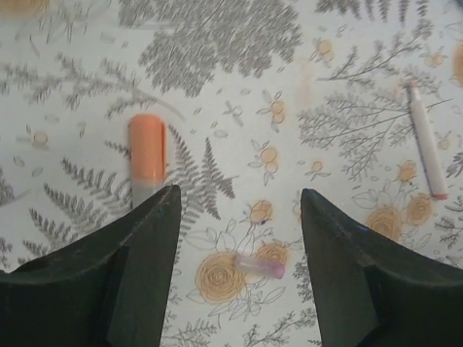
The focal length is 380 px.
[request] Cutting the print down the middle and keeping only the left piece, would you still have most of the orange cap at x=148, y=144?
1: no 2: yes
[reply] 2
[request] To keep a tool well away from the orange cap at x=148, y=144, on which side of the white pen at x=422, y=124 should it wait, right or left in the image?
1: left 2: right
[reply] 2
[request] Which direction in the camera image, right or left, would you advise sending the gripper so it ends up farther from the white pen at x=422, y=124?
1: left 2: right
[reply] 1
